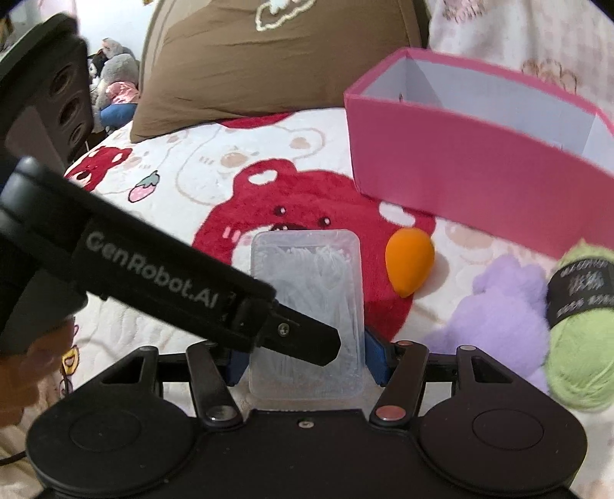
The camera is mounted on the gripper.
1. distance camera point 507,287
16.0 centimeters
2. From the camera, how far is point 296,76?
38.0 centimeters
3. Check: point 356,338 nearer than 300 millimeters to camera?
Yes
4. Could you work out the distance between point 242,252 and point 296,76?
31.3 centimeters
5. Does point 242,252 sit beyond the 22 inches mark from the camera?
No
